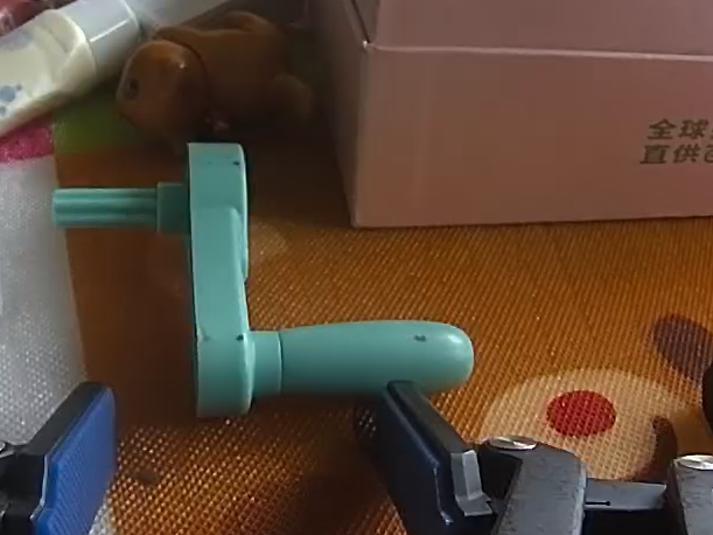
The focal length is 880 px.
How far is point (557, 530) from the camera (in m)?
0.079
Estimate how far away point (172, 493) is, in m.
0.157
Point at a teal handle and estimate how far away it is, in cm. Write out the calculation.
Position in the image: (331, 356)
Edge pixels: (254, 364), (473, 353)
Span in pixels = sqrt((473 - 254)**2 + (364 - 353)**2) = 219 px
Real span ~ 4.4 cm
Depth = focal length * real span / span in pixels = 880 * 4.4 / 219 = 17.7 cm
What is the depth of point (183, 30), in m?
0.255
